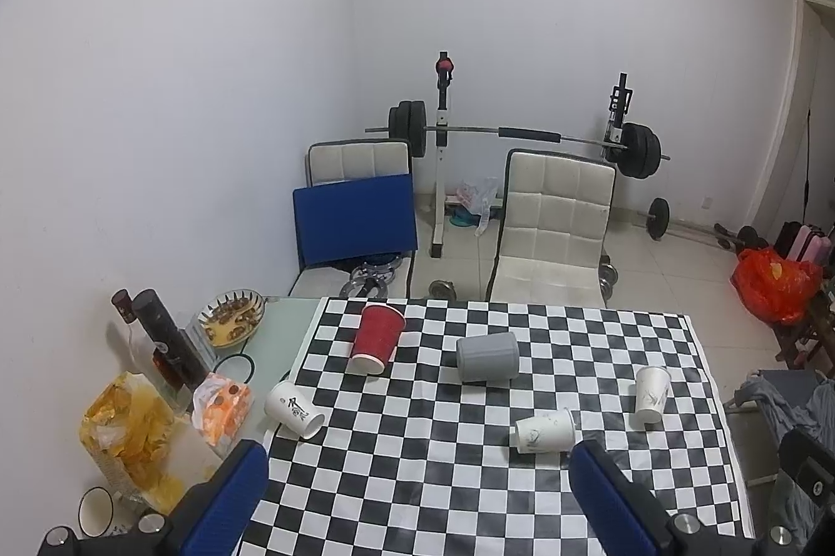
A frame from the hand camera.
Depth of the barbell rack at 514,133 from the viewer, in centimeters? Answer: about 182.2 cm
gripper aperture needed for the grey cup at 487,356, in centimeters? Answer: about 11.1 cm
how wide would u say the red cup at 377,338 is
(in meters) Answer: about 0.077 m
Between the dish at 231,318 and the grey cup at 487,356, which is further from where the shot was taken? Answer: the dish
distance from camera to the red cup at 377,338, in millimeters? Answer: about 702 mm
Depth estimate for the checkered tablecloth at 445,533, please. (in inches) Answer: about 20.4 in
